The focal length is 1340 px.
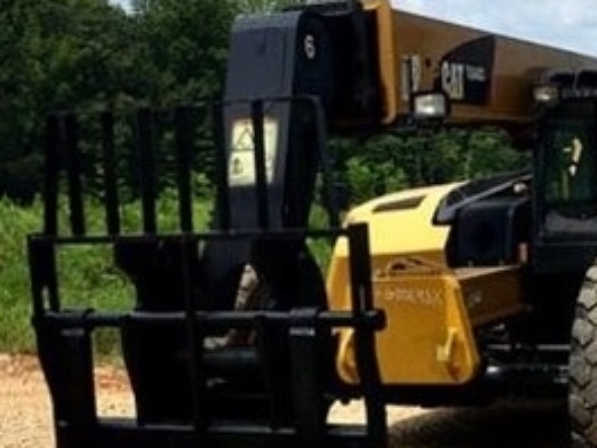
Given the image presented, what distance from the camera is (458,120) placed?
6839mm

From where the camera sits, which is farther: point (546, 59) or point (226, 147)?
point (546, 59)

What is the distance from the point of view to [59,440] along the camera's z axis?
5.29 meters

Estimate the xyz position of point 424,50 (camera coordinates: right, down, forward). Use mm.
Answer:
(603, -827, 6418)

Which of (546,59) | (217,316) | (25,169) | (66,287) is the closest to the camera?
(217,316)

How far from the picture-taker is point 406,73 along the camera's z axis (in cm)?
626

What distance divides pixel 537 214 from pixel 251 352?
2735 millimetres

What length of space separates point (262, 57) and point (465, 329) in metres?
1.59

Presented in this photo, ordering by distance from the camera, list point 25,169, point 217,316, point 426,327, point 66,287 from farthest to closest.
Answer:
point 25,169 > point 66,287 > point 426,327 > point 217,316

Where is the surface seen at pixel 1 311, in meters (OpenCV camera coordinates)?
(-3.08, 0.92, 14.31)

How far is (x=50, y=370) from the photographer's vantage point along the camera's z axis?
529cm

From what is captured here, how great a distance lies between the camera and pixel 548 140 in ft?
24.2

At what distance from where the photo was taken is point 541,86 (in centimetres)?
748

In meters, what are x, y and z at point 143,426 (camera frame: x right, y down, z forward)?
(-0.59, 0.78, 5.18)

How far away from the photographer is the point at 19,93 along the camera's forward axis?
2453 inches

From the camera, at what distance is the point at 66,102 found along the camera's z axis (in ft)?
202

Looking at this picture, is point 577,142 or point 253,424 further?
point 577,142

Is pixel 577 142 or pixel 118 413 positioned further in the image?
pixel 118 413

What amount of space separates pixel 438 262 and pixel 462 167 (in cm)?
259

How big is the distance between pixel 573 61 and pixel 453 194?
1.32 m

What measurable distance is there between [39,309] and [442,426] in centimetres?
375

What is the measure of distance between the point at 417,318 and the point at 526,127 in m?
1.77

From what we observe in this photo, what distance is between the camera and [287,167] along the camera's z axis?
223 inches
